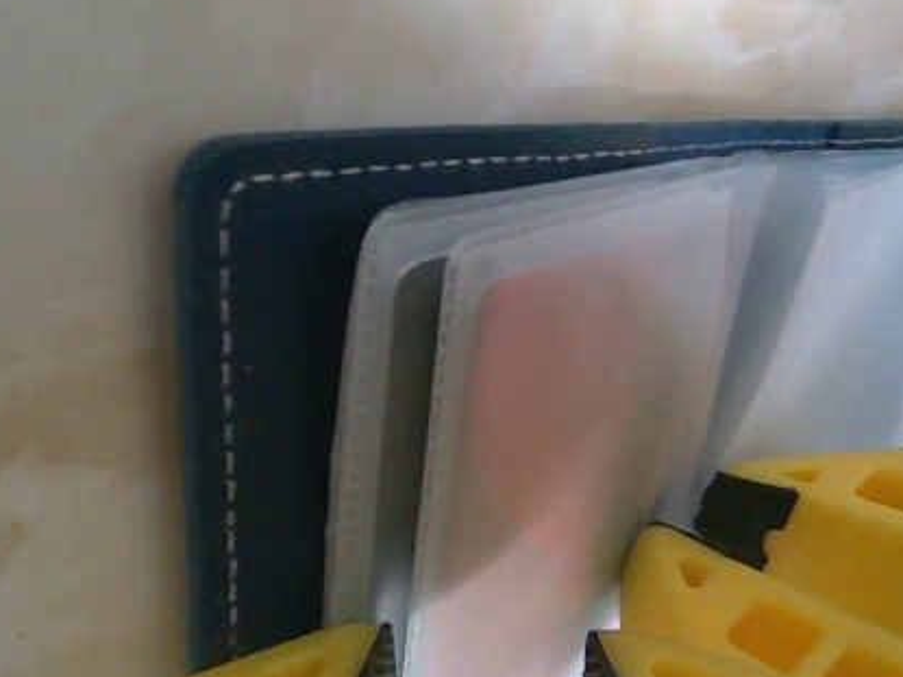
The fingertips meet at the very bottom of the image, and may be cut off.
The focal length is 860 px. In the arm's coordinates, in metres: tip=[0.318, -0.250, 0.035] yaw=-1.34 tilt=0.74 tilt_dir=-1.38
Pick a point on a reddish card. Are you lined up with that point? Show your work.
Reddish card: pixel (553, 392)
Going straight down, the gripper lands at: (440, 624)
Offset right in the image ≈ 0.018 m
Offset up in the image ≈ 0.024 m
Image right, in the arm's axes = (cos(yaw), sin(yaw)) = (cos(-1.34), sin(-1.34)) = (0.229, -0.973)
Image up, in the arm's axes = (-sin(yaw), cos(yaw)) = (0.973, 0.229)
Move = offset right × image right + offset up × image up = 0.018 × (0.229, -0.973) + 0.024 × (0.973, 0.229) = (0.027, -0.012) m
New position = tip + move = (0.318, -0.250) + (0.027, -0.012) = (0.345, -0.262) m
Distance to move = √(0.027² + (-0.012)²) = 0.030 m
Lined up (within 0.02 m)? 0.030 ≥ 0.02, so no
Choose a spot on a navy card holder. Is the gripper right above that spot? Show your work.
Navy card holder: pixel (270, 371)
Going straight down, the gripper lands at: (440, 624)
Offset right in the image ≈ -0.014 m
Offset up in the image ≈ 0.035 m
Image right, in the arm's axes = (cos(yaw), sin(yaw)) = (cos(-1.34), sin(-1.34)) = (0.229, -0.973)
Image up, in the arm's axes = (-sin(yaw), cos(yaw)) = (0.973, 0.229)
Move = offset right × image right + offset up × image up = -0.014 × (0.229, -0.973) + 0.035 × (0.973, 0.229) = (0.031, 0.022) m
New position = tip + move = (0.318, -0.250) + (0.031, 0.022) = (0.349, -0.228) m
Distance to move = √(0.031² + 0.022²) = 0.038 m
Lined up (within 0.02 m)? 0.038 ≥ 0.02, so no
